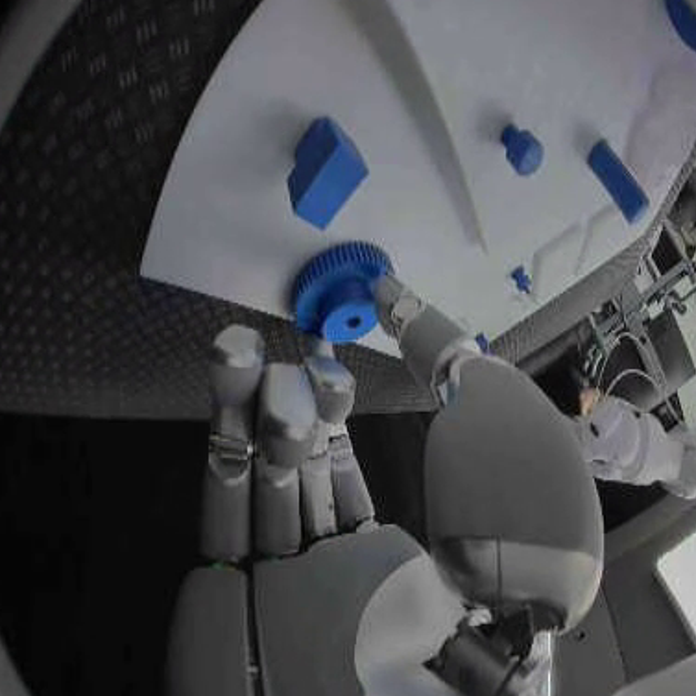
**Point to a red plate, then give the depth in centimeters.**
no red plate in this image

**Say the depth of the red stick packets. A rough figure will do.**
red stick packets not found

